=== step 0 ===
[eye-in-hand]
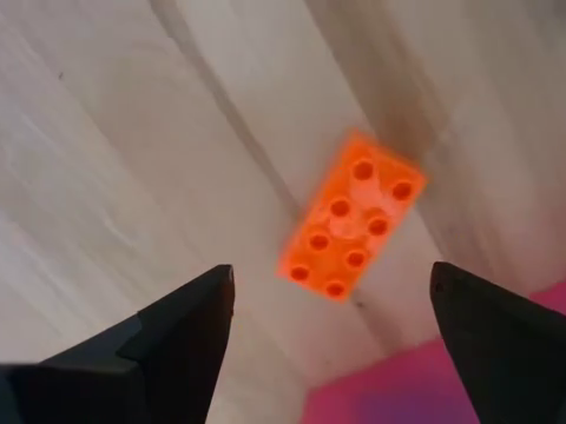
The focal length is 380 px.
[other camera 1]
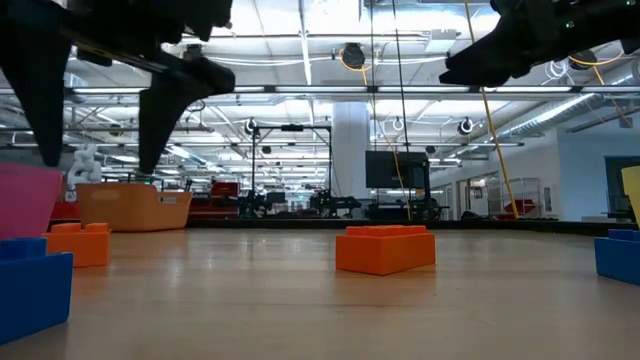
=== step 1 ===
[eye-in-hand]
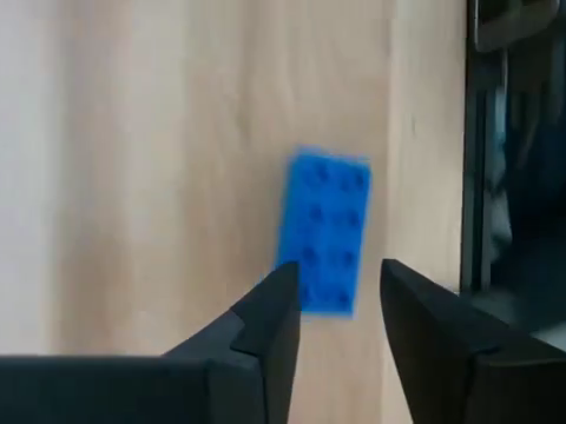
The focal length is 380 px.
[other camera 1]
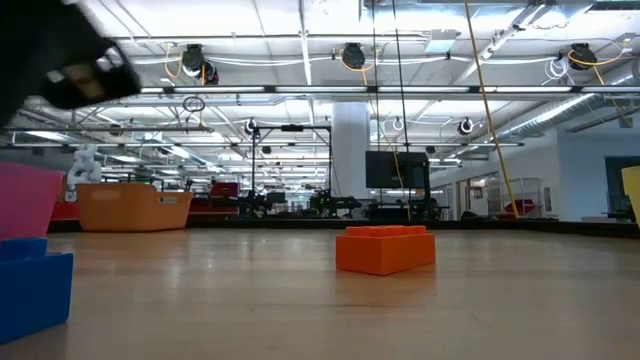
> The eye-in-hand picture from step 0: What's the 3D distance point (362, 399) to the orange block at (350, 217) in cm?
About 9.5 centimeters apart.
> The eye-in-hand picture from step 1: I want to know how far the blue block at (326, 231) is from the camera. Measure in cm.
About 14.9 centimeters from the camera.
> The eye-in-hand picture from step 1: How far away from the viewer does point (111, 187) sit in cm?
Looks like 15.9 centimeters.
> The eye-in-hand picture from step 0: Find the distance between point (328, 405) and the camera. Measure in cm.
I'd say 19.2 centimeters.
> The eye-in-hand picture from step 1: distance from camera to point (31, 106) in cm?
Roughly 15.2 centimeters from the viewpoint.
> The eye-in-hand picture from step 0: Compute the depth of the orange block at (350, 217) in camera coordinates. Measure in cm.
I'd estimate 14.6 centimeters.
